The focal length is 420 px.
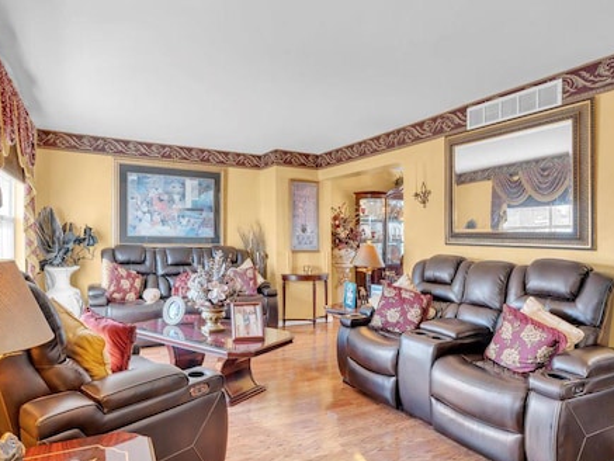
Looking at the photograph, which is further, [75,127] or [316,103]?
[75,127]

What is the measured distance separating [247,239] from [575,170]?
4256 millimetres

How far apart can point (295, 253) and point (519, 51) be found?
4.08m

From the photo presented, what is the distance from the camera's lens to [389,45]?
2.72 metres

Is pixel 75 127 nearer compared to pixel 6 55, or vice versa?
pixel 6 55

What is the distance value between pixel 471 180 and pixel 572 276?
1.38 meters

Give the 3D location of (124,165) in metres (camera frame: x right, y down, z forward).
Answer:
(-2.39, -0.85, 5.50)

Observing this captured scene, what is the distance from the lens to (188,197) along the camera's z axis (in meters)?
5.91

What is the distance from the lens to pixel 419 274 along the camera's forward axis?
4024 millimetres

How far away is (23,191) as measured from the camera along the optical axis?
417 cm

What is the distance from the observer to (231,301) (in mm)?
3441

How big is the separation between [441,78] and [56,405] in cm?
320

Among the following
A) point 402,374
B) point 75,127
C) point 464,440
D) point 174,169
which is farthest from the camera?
point 174,169

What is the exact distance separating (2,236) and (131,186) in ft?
6.27

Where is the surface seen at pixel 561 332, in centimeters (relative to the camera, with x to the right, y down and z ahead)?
(153, 61, 255)

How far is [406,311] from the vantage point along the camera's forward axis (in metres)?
3.45

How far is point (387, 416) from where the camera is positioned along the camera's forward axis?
3.11 meters

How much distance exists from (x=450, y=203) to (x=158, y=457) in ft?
11.0

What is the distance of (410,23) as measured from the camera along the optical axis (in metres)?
2.44

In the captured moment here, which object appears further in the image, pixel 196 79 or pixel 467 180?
pixel 467 180

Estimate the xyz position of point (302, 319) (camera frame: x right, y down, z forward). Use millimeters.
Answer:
(-64, 1319, 6236)

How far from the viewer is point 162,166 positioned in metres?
5.74

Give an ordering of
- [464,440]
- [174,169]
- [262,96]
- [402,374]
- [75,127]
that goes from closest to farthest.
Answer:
[464,440] → [402,374] → [262,96] → [75,127] → [174,169]
